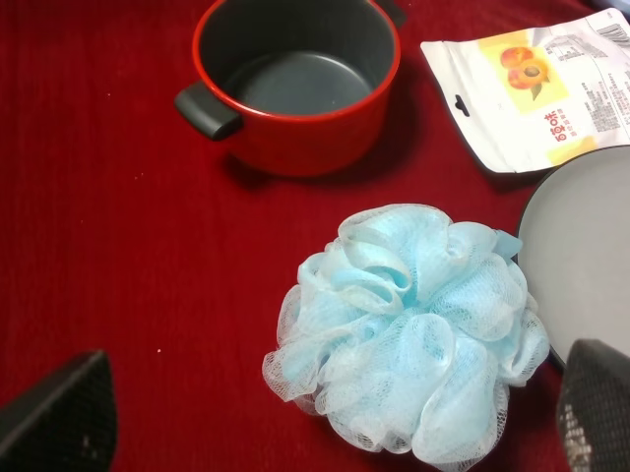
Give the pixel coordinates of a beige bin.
can't see any beige bin
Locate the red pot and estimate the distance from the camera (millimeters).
(304, 139), 406 millimetres
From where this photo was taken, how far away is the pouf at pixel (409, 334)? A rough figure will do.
279 millimetres
